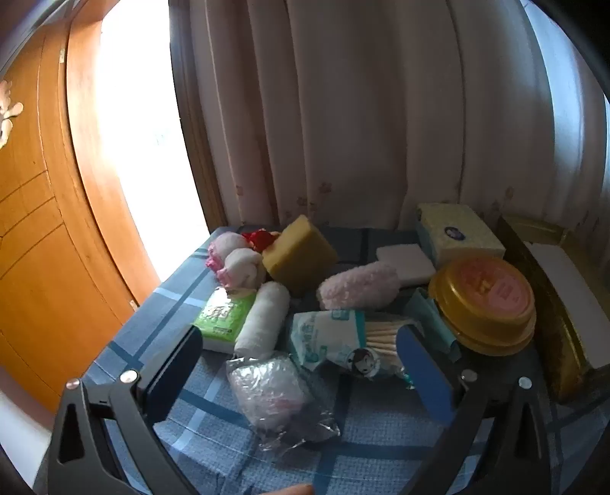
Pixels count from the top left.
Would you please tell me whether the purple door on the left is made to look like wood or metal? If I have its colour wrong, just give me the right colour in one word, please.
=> Orange
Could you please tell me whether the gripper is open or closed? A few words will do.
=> The gripper is open.
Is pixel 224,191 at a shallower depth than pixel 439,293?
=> No
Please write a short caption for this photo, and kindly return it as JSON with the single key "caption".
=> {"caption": "Assorted household items on a cloth-covered table in front of a curtain, seen between the jaws of a gripper"}
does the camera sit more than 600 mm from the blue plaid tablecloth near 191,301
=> No
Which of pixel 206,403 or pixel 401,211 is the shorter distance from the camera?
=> pixel 206,403
